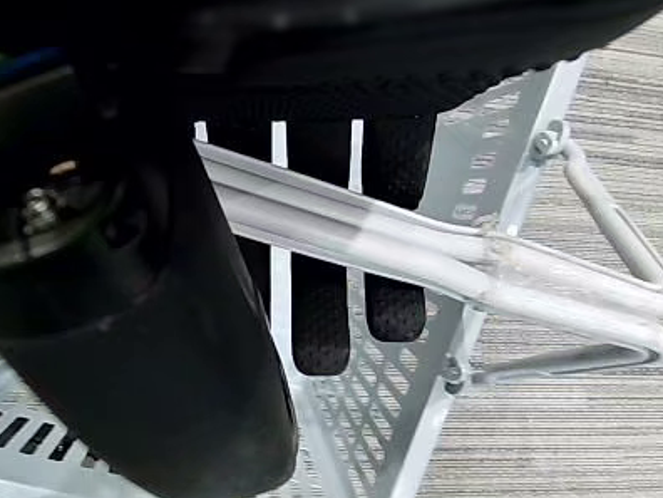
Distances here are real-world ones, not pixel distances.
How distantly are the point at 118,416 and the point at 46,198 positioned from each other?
3.2cm

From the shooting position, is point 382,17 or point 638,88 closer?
point 382,17

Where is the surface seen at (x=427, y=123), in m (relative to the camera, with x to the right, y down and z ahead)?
(0.021, -0.027, 0.115)

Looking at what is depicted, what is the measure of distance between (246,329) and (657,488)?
0.799 m

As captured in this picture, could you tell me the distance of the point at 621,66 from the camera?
80.1 centimetres

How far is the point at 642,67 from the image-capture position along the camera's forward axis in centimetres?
81.0

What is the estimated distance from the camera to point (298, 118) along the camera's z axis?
80 millimetres

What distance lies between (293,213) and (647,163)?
0.818m

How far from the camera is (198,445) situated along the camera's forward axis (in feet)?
0.248

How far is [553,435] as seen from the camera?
65.5cm

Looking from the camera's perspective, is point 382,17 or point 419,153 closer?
point 382,17

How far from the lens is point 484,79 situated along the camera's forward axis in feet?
0.224

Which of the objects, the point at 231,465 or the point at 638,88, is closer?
the point at 231,465

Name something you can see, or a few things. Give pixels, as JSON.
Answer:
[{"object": "basket handle", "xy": [449, 254]}]

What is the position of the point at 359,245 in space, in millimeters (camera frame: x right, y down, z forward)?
(5, -1, 105)

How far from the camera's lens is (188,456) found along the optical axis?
76mm

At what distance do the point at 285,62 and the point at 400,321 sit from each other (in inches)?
3.84

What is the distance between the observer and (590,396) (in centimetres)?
68.0
